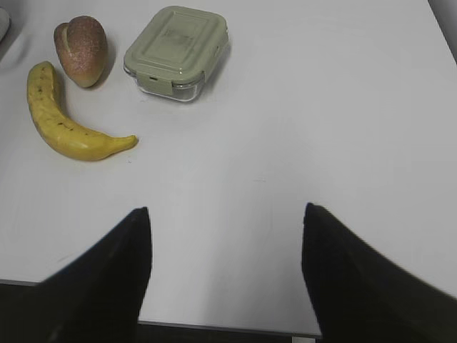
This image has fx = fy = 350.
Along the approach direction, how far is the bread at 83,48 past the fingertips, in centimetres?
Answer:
36.4 centimetres
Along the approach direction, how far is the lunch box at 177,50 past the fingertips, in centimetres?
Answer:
35.0 centimetres
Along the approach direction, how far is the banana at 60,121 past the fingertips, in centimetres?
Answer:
27.8 centimetres
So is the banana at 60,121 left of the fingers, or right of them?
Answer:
left
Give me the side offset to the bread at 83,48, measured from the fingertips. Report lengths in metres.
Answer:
left by 0.173 metres
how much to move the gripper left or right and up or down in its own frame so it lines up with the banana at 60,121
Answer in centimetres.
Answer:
left by 17.9 centimetres, then down by 5.2 centimetres
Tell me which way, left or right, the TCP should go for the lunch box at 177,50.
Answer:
left
